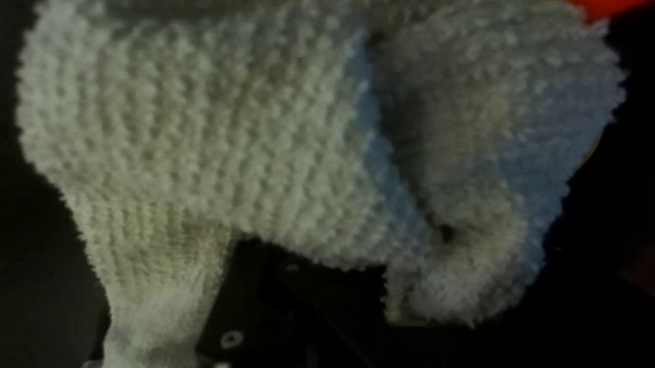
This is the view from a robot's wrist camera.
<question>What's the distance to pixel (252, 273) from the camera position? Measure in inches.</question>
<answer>4.3 in</answer>
